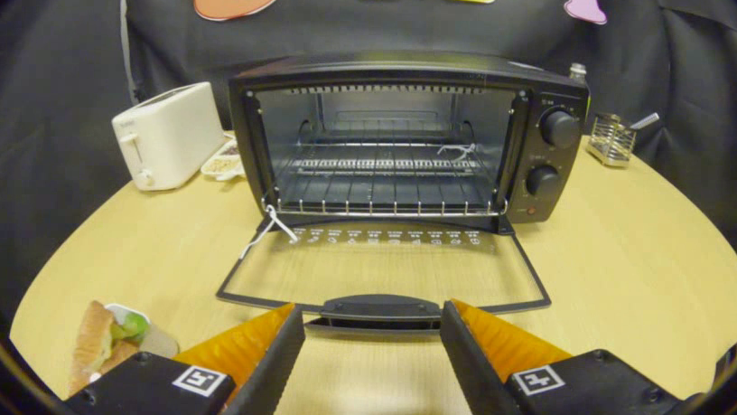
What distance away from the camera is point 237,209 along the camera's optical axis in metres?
0.387

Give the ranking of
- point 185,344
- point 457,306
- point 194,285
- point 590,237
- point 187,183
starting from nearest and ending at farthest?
point 457,306 < point 185,344 < point 194,285 < point 590,237 < point 187,183

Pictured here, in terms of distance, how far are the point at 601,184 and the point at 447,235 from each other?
0.349 m

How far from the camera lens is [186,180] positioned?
45.2 cm

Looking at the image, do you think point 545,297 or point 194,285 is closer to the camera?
point 545,297

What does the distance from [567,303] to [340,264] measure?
0.748ft

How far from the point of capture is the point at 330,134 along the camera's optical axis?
504mm

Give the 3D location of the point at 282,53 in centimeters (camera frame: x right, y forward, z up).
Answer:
(-21.2, 60.4, 42.3)

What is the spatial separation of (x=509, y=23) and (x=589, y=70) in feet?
0.953

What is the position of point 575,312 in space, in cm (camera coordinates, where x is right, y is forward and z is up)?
(18.7, 20.4, -11.1)

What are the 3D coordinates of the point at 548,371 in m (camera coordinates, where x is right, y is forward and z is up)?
(0.056, 0.066, -0.059)

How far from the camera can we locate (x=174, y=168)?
41.4 cm

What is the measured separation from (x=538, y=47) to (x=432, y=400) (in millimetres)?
833

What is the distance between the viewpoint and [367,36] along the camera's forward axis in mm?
581

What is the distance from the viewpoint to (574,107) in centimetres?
20.9

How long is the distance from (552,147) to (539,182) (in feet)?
0.134

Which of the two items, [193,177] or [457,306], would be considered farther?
[193,177]

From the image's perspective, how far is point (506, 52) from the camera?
0.576 m

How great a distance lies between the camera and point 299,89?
0.756 ft

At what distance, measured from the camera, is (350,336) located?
0.210 meters

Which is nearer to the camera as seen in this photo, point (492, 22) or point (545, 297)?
point (545, 297)

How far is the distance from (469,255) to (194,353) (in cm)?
26.9

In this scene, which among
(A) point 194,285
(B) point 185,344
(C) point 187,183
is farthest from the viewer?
(C) point 187,183
